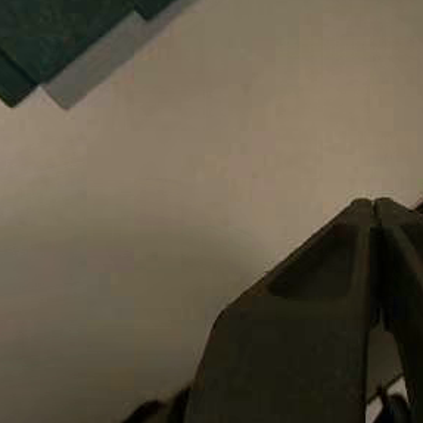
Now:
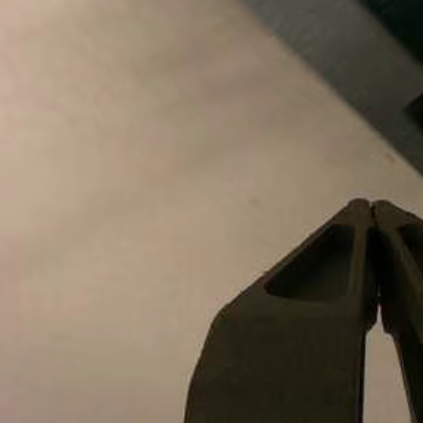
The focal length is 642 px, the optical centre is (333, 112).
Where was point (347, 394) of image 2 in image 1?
on the gripper
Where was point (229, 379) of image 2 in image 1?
on the gripper
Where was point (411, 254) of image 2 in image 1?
on the gripper
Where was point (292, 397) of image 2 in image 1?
on the gripper
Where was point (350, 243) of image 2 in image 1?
on the gripper
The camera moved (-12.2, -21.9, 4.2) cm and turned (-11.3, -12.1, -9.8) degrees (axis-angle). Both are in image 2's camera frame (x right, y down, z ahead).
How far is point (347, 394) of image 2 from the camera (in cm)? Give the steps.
Match in image 1: it moves with the camera, so can't triangulate
Estimated depth ≈ 7.0 cm
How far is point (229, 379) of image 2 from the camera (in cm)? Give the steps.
Match in image 1: it moves with the camera, so can't triangulate
Estimated depth ≈ 7.2 cm
